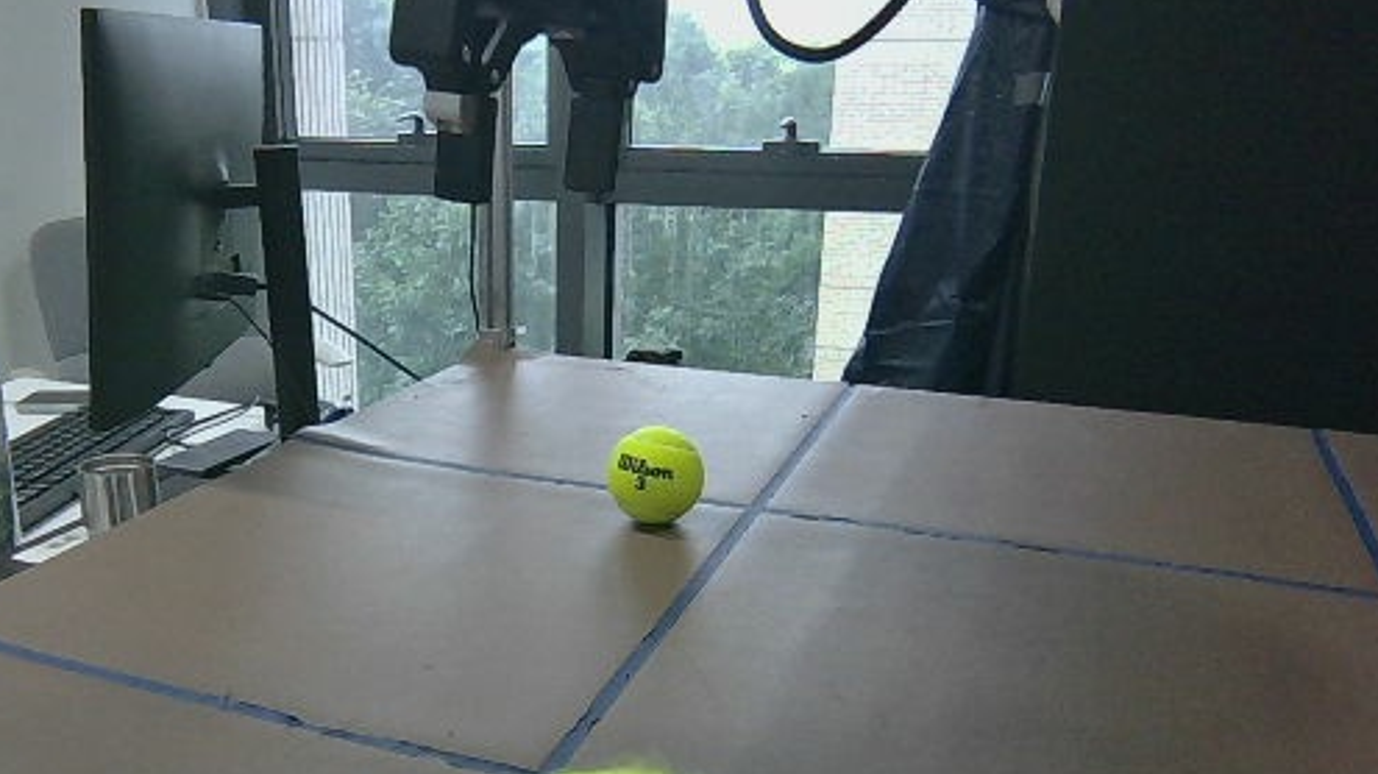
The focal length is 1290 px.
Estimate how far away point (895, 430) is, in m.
1.16
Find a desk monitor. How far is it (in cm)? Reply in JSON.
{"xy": [182, 165], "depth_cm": 112.2}
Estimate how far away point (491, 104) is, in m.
0.45
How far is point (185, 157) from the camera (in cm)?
112.9
